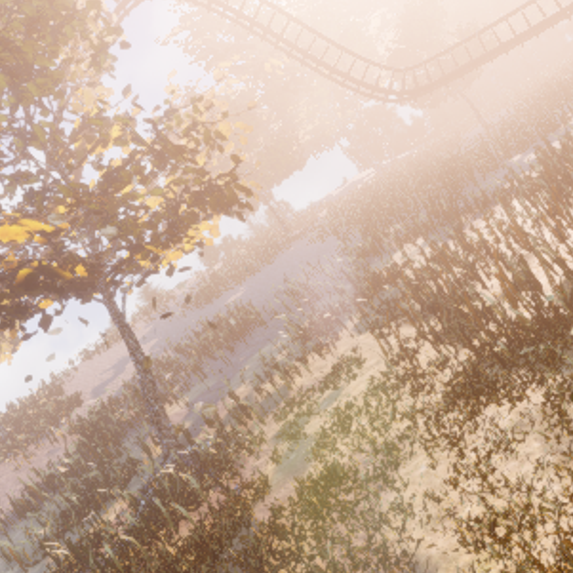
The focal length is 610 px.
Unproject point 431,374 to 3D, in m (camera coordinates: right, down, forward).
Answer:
(3.43, 1.94, 14.62)

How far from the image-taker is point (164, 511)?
1621 centimetres

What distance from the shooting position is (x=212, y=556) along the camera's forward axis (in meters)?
13.5

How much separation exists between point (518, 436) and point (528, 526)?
83.9 inches

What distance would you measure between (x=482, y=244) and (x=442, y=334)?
4.18 m

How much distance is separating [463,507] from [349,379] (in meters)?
7.62

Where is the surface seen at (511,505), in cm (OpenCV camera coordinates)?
(330, 310, 933)

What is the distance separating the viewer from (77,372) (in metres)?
50.2

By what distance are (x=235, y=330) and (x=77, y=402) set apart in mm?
14120

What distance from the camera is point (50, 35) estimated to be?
54.8 feet

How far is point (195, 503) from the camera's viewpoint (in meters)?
17.1

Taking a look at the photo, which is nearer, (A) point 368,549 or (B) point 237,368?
(A) point 368,549

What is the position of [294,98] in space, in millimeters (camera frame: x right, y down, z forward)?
(863, -20096, 62029)

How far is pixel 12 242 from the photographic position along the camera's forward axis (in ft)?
56.2

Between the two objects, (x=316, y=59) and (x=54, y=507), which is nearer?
(x=54, y=507)

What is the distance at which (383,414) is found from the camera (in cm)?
1429

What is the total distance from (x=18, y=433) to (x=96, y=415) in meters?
10.1

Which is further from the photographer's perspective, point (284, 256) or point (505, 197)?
point (284, 256)

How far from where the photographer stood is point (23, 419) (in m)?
40.6

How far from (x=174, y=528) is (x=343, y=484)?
19.3 ft

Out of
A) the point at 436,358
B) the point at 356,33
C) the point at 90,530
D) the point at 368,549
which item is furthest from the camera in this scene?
the point at 356,33

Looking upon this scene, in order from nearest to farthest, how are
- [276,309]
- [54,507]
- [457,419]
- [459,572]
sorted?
1. [459,572]
2. [457,419]
3. [54,507]
4. [276,309]

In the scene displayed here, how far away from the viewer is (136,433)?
26840 millimetres
